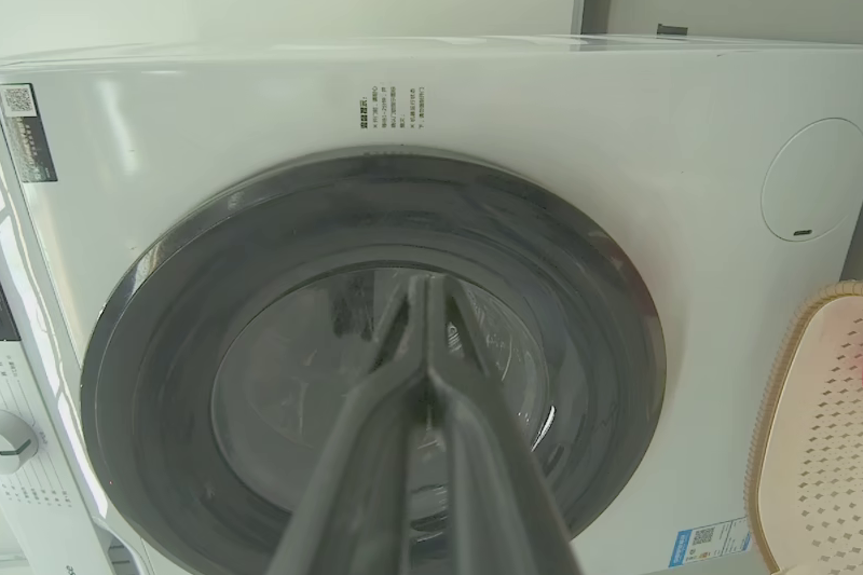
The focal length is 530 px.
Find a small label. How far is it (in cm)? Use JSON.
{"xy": [392, 105], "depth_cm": 38.4}
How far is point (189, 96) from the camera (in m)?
0.364
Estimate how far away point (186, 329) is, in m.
0.412
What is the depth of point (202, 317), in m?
0.412
